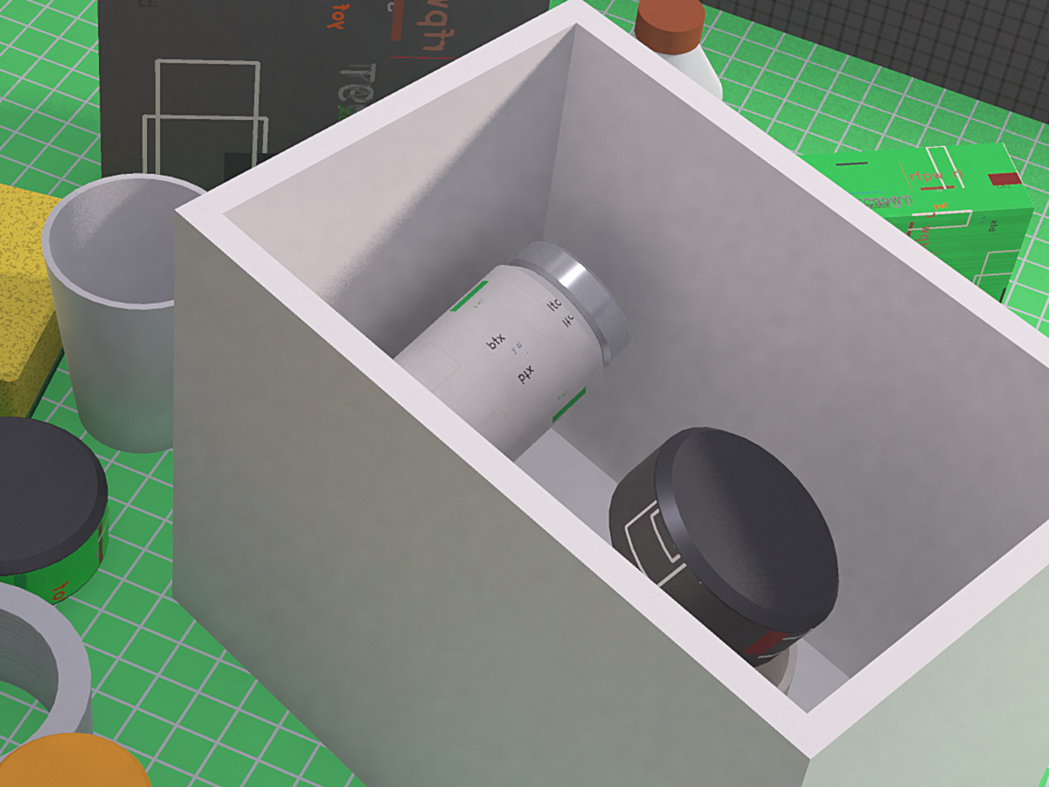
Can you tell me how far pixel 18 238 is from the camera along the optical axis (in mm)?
1107

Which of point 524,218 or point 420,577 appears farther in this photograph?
point 524,218

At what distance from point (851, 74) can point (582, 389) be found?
401 millimetres

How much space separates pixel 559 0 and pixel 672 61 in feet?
0.781

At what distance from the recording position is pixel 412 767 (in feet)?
3.090

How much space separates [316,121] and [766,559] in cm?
36.2

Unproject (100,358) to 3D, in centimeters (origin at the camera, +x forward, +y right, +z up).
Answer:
(103.2, -17.6, 1.4)

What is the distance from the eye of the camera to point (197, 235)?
868mm

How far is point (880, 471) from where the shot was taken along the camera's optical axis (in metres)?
0.959

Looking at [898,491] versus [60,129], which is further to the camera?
[60,129]

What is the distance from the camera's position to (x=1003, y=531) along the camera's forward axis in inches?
36.32

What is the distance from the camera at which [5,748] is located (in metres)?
0.974

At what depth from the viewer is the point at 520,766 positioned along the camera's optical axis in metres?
0.878

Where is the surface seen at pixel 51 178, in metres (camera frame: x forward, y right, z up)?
(1.194, -0.227, 0.103)

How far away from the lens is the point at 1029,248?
4.052ft

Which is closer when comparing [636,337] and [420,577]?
[420,577]

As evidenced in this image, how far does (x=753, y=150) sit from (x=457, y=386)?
5.63 inches

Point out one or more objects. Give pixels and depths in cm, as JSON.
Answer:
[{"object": "cup", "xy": [110, 337], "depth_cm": 101.8}]
